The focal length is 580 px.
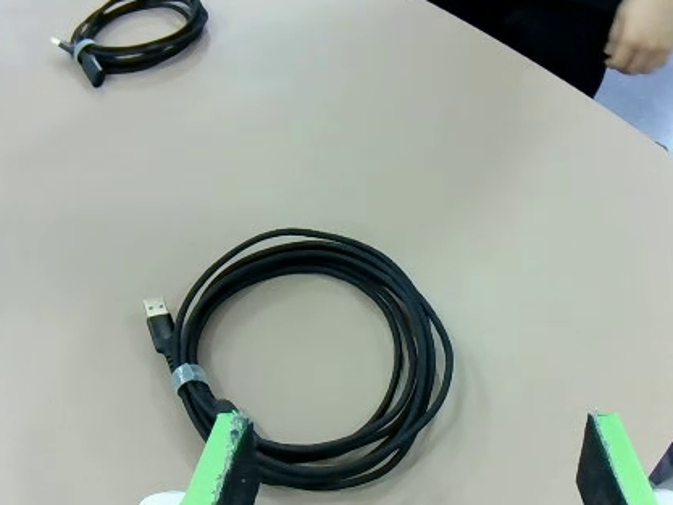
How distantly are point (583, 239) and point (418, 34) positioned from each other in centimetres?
25.9

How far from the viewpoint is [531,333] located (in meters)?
0.332

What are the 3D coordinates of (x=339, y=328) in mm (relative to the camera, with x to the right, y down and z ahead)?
(2, 44, 335)

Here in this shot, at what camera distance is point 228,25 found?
1.727ft

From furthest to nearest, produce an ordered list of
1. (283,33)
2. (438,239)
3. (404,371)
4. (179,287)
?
(283,33) → (438,239) → (179,287) → (404,371)

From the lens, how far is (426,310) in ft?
1.068

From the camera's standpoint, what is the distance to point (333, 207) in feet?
1.274

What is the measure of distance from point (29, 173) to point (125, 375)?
202 mm

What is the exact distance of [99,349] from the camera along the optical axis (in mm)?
324

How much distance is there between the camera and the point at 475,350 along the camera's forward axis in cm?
32.6

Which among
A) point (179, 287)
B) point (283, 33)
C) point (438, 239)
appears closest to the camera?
point (179, 287)

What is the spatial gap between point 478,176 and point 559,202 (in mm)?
61

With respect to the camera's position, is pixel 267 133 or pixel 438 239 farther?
pixel 267 133

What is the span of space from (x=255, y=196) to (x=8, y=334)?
18.9 cm

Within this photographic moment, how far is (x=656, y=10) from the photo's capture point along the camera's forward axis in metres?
0.513

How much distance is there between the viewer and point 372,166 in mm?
411

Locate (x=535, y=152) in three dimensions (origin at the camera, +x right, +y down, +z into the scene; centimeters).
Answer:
(15.0, -7.8, 42.4)

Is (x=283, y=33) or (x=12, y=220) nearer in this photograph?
(x=12, y=220)

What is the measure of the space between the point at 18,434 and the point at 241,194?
21.2 centimetres

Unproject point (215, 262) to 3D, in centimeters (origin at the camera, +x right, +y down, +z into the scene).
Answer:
(-7.1, 0.5, 33.9)

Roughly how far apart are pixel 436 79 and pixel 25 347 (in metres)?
0.374

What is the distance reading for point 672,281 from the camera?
1.165ft

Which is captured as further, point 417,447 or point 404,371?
point 404,371
